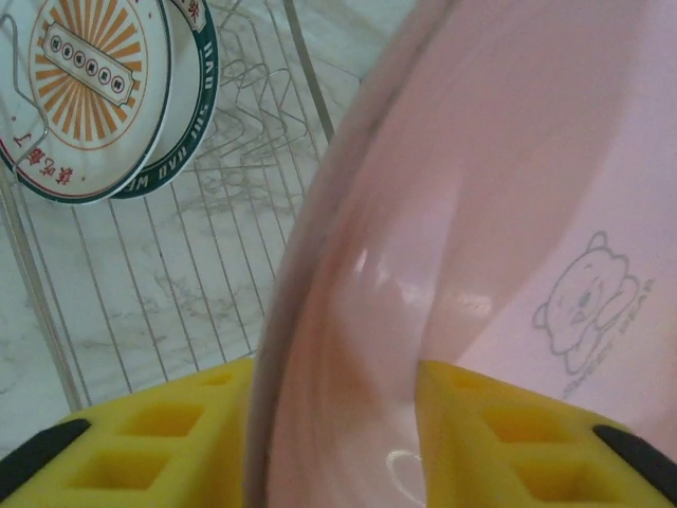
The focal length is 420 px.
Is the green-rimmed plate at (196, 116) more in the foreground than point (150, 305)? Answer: Yes.
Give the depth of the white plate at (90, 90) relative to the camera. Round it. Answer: The depth is 11 in.
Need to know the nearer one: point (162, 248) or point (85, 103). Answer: Going with point (85, 103).
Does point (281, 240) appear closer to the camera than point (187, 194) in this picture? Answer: No.
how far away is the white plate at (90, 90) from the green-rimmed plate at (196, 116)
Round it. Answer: The distance is about 3 in.
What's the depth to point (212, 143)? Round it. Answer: Looks like 19 in.
